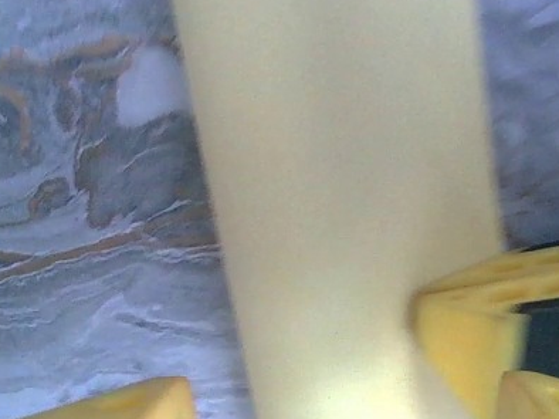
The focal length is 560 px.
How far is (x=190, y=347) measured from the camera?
0.143 meters

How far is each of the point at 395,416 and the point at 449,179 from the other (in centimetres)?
7.3

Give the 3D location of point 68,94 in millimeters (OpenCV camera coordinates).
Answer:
(-45, -25, 124)

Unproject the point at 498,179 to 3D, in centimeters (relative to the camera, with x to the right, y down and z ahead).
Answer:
(6.7, -0.9, 16.4)

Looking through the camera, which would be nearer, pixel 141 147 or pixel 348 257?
pixel 141 147

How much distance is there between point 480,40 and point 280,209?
7.6 cm

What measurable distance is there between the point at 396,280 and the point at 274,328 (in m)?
0.038

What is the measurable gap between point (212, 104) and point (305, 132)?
0.025 m

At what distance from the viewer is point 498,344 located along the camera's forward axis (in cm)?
12.5

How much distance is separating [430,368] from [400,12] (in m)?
0.105

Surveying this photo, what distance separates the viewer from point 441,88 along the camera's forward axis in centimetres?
15.3

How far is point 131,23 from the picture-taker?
4.94 inches

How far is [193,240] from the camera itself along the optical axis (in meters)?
0.138

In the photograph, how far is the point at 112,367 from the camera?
0.450 feet

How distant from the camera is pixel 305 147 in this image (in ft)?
0.470

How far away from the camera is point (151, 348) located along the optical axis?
14.0 centimetres

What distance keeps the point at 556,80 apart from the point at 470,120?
35 millimetres

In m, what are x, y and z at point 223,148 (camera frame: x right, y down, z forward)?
(-0.013, -0.015, 0.137)

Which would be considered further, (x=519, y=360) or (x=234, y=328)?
(x=234, y=328)

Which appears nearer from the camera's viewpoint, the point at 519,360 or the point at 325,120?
the point at 519,360

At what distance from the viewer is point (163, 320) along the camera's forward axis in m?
0.139
